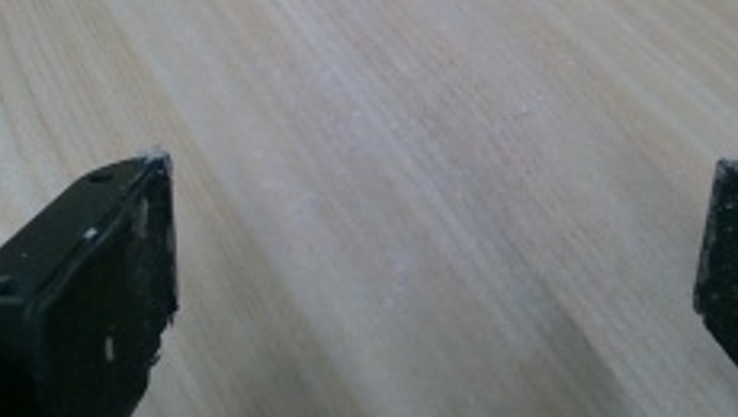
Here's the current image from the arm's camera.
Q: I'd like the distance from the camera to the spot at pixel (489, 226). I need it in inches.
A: ~5.3 in
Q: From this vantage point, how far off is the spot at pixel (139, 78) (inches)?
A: ~5.7 in
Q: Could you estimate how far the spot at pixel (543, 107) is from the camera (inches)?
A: ~5.8 in
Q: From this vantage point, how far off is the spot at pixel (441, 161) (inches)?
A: ~5.5 in
